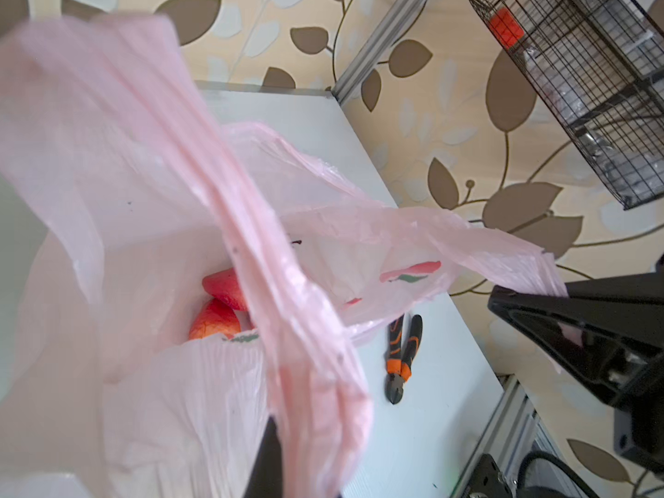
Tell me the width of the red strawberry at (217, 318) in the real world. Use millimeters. 45 mm
